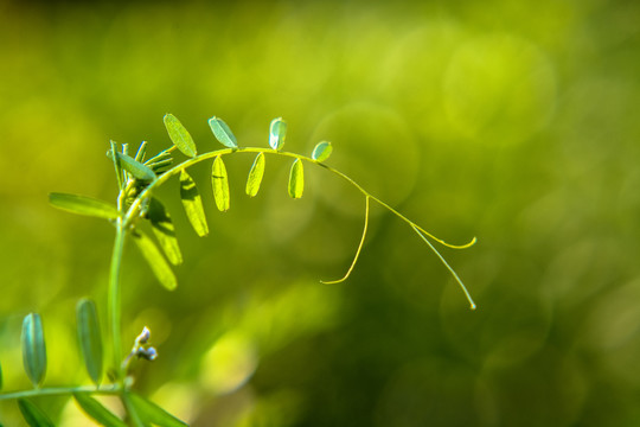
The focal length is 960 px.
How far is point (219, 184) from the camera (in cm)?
19.5
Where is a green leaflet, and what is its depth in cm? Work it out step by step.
Pixel: (90, 338)
Edge pixels: (84, 299), (96, 384)
Apparent size = √((96 - 84)² + (384 - 299)²) = 86 px
Actual size ≈ 1.6 cm
Distance from the camera = focal length × actual size / apparent size = 960 × 1.6 / 86 = 17.9 cm
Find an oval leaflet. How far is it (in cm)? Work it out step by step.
Pixel: (33, 349)
Edge pixels: (31, 313), (37, 386)
Apparent size = √((37 - 31)² + (386 - 313)²) = 73 px
Actual size ≈ 1.3 cm
Distance from the camera = focal length × actual size / apparent size = 960 × 1.3 / 73 = 17.1 cm
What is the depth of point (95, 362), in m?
0.17
